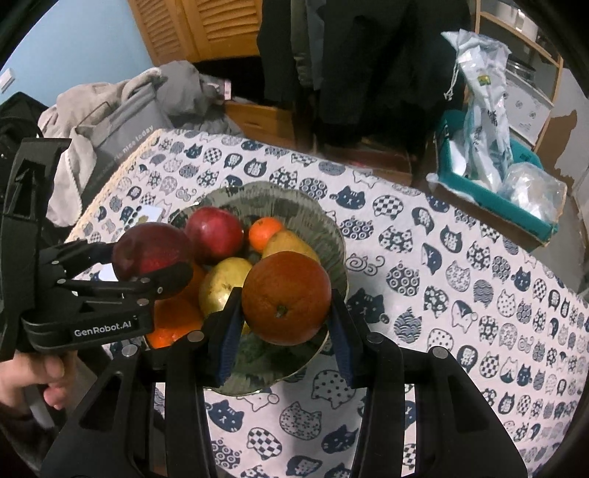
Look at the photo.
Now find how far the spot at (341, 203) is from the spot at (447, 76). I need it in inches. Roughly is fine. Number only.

15

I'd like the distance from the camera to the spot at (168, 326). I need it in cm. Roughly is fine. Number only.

18

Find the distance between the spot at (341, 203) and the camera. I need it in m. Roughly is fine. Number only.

0.29

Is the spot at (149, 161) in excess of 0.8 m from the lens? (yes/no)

No.

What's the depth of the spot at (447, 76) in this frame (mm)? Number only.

283

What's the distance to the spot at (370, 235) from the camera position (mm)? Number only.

251

